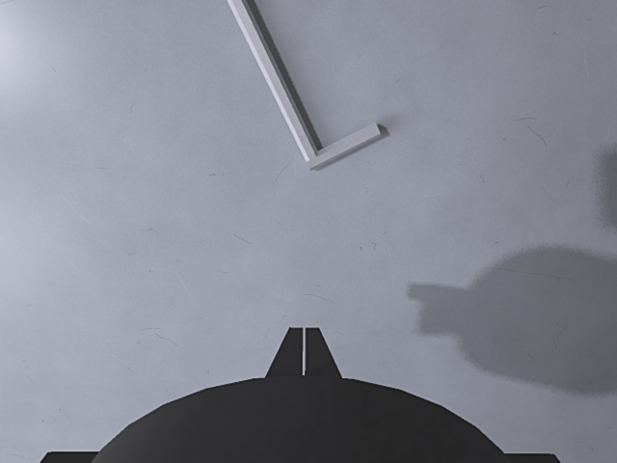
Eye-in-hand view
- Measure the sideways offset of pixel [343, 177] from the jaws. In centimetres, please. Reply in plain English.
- Measured left/right from the fingertips, pixel [343, 177] sits 1.7 cm right.
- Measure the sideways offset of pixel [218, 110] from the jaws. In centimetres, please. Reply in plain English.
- Measured left/right from the fingertips, pixel [218, 110] sits 3.5 cm left.
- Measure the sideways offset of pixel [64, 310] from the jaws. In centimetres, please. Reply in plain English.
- Measured left/right from the fingertips, pixel [64, 310] sits 11.8 cm left.
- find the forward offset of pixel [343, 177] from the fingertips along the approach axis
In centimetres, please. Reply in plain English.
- Looking down the gripper's axis, the fingertips are behind pixel [343, 177] by 5.6 cm.
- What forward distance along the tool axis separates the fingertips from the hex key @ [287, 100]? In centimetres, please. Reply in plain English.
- The approach-axis offset between the TCP and the hex key @ [287, 100] is 5.0 cm.
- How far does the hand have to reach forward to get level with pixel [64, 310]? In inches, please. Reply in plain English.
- Projected onto the approach axis, the distance from the fingertips to pixel [64, 310] comes to 2.0 in.
